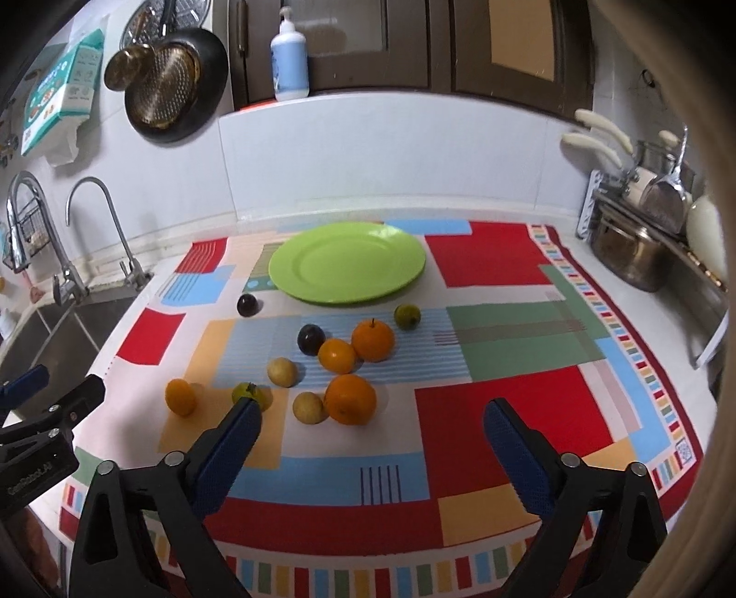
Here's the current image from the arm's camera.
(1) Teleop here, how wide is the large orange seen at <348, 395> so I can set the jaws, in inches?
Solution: 1.5 in
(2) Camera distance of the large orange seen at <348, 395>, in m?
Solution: 0.199 m
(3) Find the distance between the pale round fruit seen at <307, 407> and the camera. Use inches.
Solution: 8.2 in
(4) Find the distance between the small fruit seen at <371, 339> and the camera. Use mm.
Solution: 249 mm
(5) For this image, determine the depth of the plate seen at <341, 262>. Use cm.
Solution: 39.8 cm
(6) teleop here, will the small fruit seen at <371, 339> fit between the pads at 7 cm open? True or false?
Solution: true
